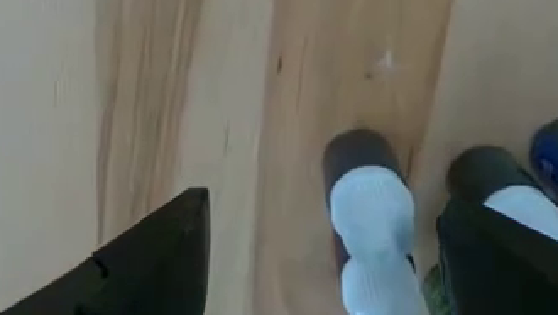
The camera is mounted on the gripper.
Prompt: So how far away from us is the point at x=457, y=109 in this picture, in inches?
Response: 5.4 inches from the camera.

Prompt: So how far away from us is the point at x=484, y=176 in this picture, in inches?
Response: 5.1 inches from the camera.

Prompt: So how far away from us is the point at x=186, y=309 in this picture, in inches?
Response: 3.5 inches from the camera.

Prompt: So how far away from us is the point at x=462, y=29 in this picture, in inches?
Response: 5.1 inches from the camera.

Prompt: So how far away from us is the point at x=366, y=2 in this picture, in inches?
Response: 5.1 inches from the camera.

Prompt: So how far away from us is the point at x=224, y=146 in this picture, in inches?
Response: 5.7 inches from the camera.

